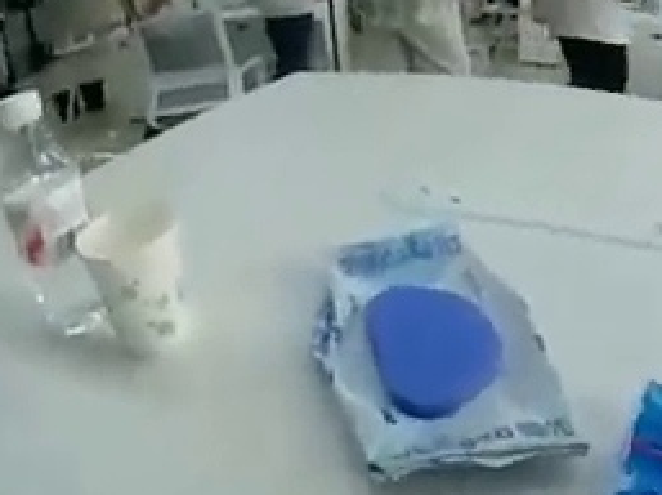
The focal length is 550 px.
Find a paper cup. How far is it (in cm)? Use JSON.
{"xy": [130, 246], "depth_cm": 32.1}
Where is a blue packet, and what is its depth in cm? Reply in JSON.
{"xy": [519, 418], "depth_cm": 25.5}
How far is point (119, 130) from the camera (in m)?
4.088
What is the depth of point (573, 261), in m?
0.392
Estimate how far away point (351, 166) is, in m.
0.589
